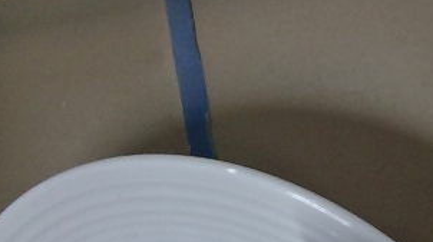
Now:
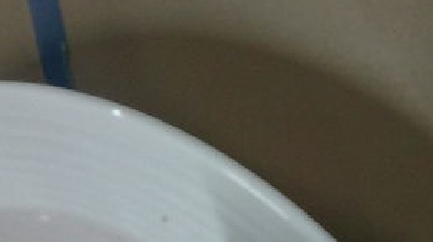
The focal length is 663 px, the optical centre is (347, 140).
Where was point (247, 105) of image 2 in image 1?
[365, 171]
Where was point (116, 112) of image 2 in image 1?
[271, 183]
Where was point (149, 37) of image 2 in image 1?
[283, 113]
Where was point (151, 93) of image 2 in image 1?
[281, 158]
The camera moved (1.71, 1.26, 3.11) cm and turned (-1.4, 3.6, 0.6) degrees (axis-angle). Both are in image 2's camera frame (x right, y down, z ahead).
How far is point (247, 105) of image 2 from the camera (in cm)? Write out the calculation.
Match in image 1: (365, 171)
Lens distortion: small
Corrected for the turn = (365, 171) rotated by (1.4, -3.6, -0.6) degrees = (324, 155)
Disparity in x = 324 - 247 = 77 px
Pixels from centre = 324 - 347 = -23 px
Depth = (focal length · move right - pixels from centre · move ahead) / disparity = (663 · 1.71 - (-23) · 3.11) / 77 = (1133.73 - (-71.53)) / 77 = 1205.26 / 77 = 15.7 cm
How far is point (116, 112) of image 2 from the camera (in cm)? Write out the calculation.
Match in image 1: (271, 183)
Lens distortion: small
Corrected for the turn = (271, 183) rotated by (1.4, -3.6, -0.6) degrees = (229, 168)
Disparity in x = 229 - 116 = 113 px
Pixels from centre = 229 - 347 = -118 px
Depth = (focal length · move right - pixels from centre · move ahead) / disparity = (663 · 1.71 - (-118) · 3.11) / 113 = (1133.73 - (-366.98)) / 113 = 1500.71 / 113 = 13.3 cm
